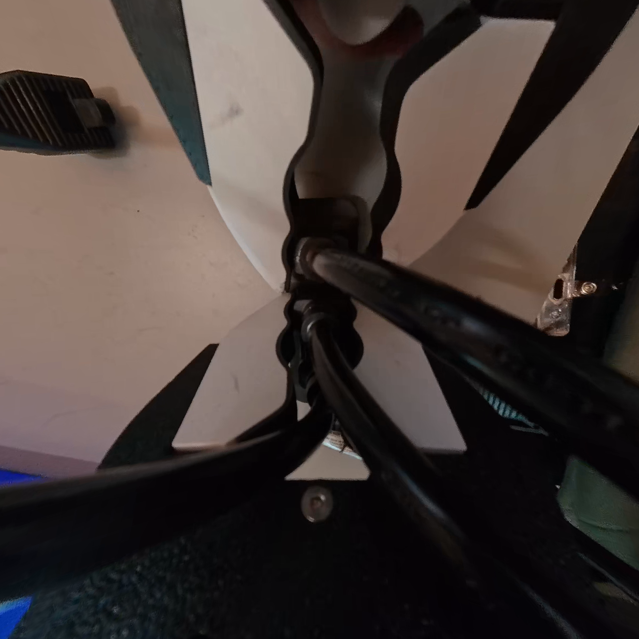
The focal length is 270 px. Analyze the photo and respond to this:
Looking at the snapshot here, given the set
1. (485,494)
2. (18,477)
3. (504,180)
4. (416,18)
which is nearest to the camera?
(485,494)

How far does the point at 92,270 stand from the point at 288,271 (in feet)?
0.47

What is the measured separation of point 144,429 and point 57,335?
177 mm

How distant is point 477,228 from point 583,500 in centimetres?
24.5

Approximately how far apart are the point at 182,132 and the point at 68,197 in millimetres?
139

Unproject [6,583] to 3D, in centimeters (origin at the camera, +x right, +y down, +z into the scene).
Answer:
(-3.5, 3.0, 3.0)

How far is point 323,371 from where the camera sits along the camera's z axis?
7.7 cm

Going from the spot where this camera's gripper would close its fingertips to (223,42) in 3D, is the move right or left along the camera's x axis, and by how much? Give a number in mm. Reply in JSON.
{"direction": "left", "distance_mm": 19}

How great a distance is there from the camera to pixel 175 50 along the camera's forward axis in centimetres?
5.6

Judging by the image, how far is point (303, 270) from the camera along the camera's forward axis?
4.02 inches

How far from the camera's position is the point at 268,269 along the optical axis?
0.349ft

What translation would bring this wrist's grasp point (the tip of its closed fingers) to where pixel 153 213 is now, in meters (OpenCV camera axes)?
(-0.095, -0.051, 0.012)

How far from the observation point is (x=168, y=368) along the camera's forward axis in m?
0.19

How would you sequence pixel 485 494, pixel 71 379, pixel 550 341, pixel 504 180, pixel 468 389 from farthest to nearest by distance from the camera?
pixel 71 379
pixel 504 180
pixel 468 389
pixel 485 494
pixel 550 341

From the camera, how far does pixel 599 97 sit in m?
0.14

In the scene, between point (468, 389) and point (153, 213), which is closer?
point (468, 389)

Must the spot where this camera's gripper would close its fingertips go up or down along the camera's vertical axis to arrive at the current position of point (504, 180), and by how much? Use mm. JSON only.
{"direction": "up", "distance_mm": 66}

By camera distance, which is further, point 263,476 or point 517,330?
point 263,476

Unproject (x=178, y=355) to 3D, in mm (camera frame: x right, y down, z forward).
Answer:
(-97, 25, 186)

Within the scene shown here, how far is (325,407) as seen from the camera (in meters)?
0.08

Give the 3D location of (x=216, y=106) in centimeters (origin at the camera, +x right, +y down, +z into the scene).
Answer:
(-2.4, -5.0, 6.3)

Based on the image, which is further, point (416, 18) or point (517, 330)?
point (416, 18)

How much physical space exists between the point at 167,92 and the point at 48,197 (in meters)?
0.15

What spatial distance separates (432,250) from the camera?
161 millimetres

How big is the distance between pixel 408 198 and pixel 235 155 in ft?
0.17

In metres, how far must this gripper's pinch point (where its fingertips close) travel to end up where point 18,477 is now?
0.29

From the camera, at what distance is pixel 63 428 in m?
0.21
